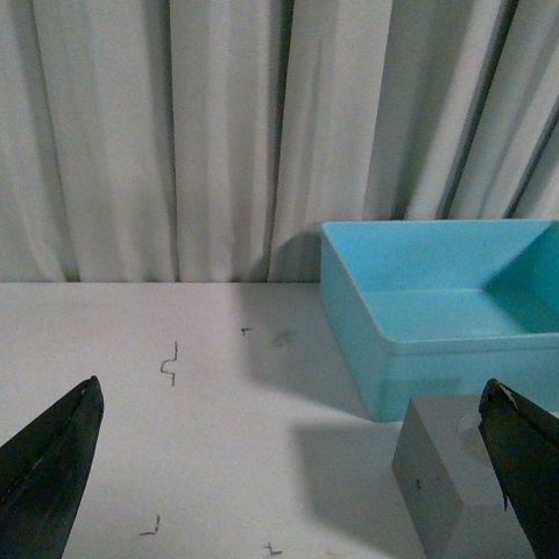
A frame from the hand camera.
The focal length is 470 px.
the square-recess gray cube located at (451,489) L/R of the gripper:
right
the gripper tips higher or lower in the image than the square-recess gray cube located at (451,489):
higher
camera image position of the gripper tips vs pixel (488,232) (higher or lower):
lower
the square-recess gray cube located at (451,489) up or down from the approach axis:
down
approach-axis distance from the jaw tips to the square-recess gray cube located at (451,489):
10.7 cm
